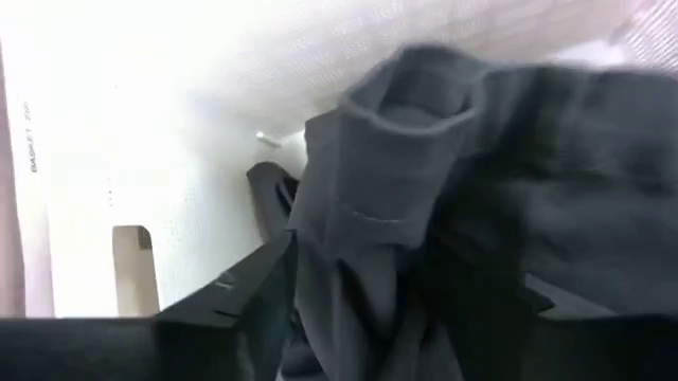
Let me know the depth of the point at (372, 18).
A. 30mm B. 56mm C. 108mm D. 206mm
D

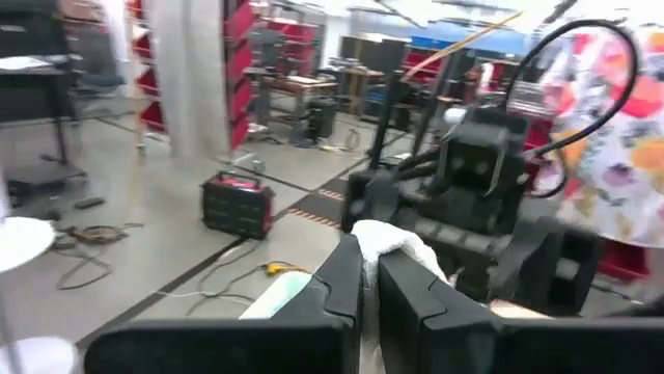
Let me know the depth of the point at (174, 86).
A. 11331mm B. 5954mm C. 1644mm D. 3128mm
D

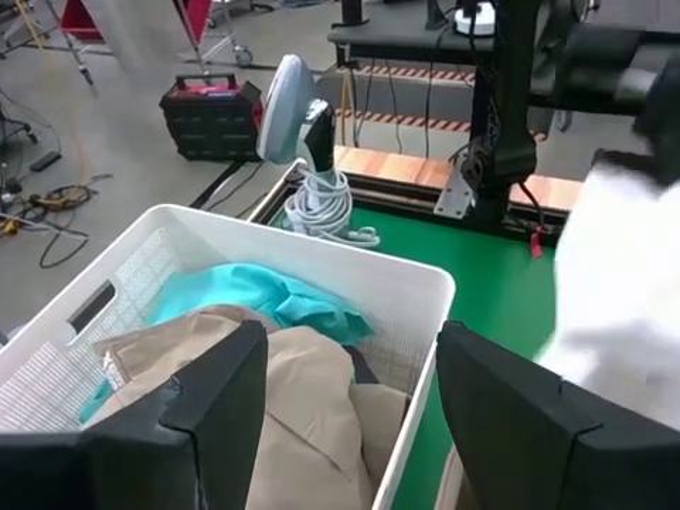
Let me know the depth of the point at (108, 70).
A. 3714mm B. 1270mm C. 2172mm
A

